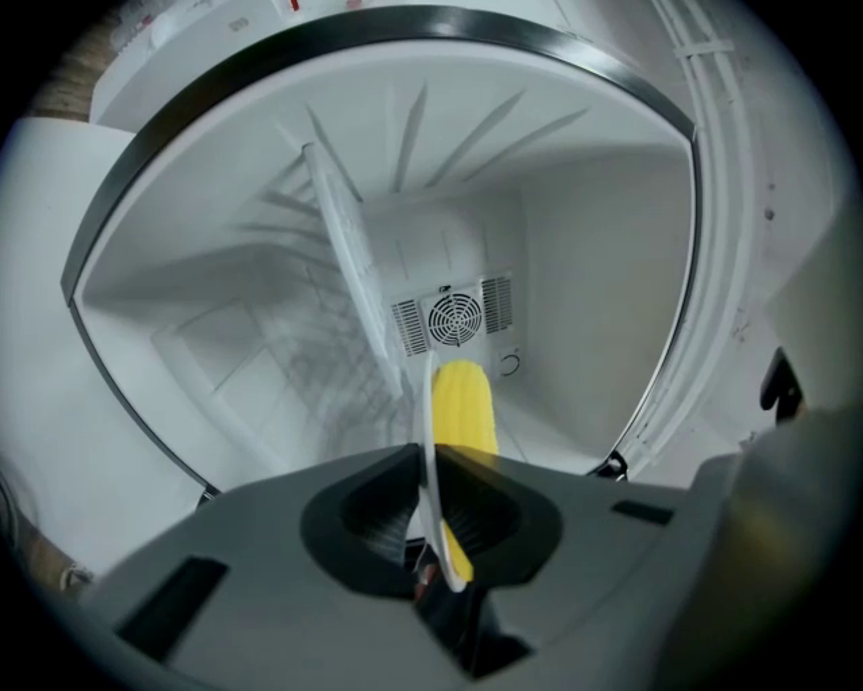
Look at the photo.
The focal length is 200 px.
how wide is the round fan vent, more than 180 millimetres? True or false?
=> false
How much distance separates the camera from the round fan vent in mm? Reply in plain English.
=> Its depth is about 286 millimetres.
